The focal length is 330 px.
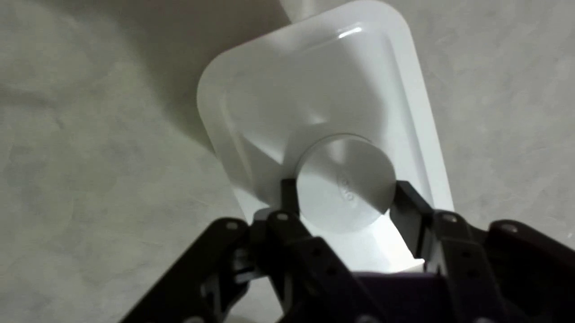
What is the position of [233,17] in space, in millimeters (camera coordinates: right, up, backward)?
(-48, 129, -291)

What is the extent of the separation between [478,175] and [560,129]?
0.121m

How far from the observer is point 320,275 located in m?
0.087

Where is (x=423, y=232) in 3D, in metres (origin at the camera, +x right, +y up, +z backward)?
(0.055, -0.028, -0.134)

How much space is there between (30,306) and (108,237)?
112 mm

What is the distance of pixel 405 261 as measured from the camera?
0.608 feet

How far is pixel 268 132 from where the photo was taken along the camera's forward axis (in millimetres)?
156

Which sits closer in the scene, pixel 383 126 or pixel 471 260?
pixel 471 260

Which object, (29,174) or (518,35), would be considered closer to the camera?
(29,174)

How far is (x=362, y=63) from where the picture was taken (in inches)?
5.94

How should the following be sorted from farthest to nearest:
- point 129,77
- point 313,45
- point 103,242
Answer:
point 103,242
point 129,77
point 313,45

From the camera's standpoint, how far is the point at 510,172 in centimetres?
42.1

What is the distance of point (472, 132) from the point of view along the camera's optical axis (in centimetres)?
38.9

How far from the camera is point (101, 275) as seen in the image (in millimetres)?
348

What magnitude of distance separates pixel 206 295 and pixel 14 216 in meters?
0.321

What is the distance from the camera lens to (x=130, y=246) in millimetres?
345

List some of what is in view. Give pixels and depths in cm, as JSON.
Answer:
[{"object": "raised button", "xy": [345, 184], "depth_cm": 15.7}]

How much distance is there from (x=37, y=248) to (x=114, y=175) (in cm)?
10.8
